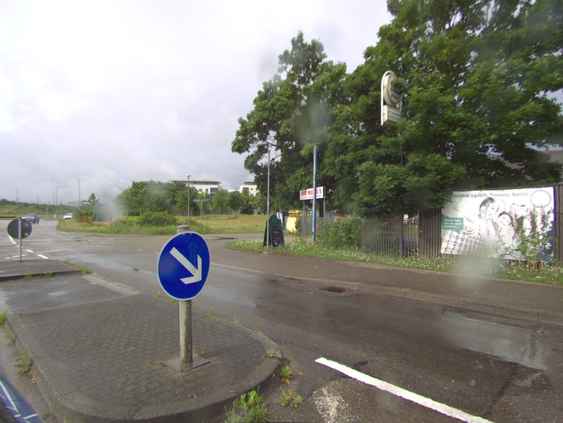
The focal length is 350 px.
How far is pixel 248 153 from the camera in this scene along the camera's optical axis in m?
20.1

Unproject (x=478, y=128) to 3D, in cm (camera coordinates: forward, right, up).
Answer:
(882, 494, 202)

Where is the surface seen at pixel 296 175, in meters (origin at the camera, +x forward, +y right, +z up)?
(18.48, 0.77, 1.87)

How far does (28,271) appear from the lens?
26.8 feet

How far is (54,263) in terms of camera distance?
1018 centimetres

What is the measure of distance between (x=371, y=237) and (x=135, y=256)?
29.2 ft

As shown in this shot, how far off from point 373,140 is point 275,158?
10.4m

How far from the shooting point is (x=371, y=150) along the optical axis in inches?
419

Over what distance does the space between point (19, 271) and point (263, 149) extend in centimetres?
1421

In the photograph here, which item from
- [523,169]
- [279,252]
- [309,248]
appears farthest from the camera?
[309,248]

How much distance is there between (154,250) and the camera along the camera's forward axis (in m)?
16.4

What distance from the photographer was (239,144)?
1931cm

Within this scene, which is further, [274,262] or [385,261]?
[274,262]

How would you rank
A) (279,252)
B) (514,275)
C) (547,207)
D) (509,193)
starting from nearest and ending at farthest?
(514,275) → (547,207) → (509,193) → (279,252)

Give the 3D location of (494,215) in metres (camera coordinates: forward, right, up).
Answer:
(8.80, 5.33, -0.11)

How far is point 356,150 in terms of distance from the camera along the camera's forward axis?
1077 centimetres

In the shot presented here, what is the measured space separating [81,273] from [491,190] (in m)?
10.6

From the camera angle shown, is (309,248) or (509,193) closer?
(509,193)

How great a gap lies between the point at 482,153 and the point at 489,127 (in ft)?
11.0

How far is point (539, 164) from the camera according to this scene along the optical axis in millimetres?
9764

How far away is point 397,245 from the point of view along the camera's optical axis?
1116 cm

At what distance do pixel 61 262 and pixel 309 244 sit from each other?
27.3 ft

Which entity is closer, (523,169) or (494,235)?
(494,235)
